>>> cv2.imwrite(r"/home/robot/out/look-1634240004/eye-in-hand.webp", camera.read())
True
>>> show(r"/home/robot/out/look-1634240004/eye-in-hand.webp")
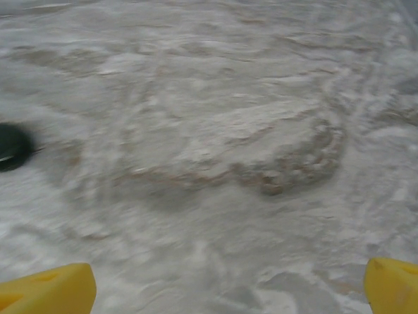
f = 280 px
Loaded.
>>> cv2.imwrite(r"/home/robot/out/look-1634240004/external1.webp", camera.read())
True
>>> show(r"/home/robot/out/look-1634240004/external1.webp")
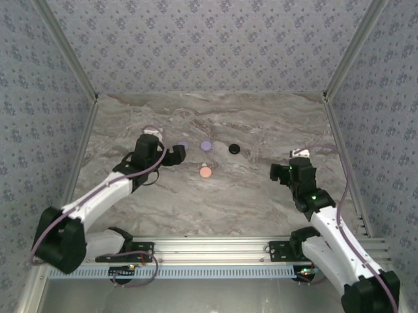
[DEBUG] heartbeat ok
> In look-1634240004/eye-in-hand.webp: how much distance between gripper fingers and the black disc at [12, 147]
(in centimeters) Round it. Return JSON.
{"answer_cm": 25}
